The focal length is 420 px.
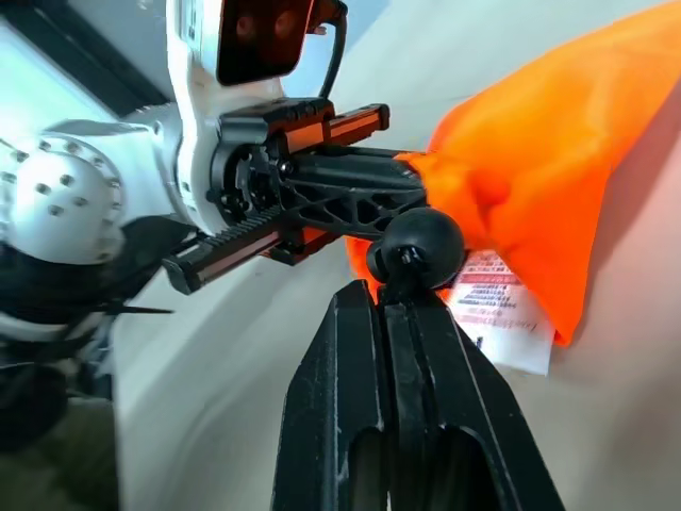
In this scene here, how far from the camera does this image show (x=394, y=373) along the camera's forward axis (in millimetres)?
65

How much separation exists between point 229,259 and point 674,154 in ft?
0.577

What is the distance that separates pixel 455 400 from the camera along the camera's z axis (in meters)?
0.061

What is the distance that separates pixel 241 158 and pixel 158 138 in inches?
2.49

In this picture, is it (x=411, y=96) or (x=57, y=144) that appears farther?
(x=411, y=96)

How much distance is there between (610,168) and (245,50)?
5.53 inches

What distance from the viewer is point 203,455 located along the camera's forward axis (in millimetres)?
252

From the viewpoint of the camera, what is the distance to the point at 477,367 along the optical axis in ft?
0.217

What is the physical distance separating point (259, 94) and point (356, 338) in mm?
129

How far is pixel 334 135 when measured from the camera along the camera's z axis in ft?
0.540

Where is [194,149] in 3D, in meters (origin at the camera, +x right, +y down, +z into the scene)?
(-0.055, -0.041, 0.163)

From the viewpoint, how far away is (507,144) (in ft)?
0.578

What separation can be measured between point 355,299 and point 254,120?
8.8 centimetres

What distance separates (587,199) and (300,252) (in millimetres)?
107

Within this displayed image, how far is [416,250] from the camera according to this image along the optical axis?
3.27 inches

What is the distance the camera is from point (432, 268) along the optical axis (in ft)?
0.270

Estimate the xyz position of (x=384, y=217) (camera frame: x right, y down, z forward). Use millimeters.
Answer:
(15, -11, 129)

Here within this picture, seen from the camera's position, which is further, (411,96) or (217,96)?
(411,96)

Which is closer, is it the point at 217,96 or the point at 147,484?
the point at 217,96

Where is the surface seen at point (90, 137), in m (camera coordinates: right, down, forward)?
(-0.114, -0.055, 0.194)

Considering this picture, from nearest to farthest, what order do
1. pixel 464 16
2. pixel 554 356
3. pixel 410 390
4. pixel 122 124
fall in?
1. pixel 410 390
2. pixel 554 356
3. pixel 122 124
4. pixel 464 16

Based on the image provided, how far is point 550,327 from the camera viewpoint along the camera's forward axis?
6.07 inches

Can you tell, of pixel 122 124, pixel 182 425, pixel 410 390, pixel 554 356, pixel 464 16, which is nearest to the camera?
pixel 410 390
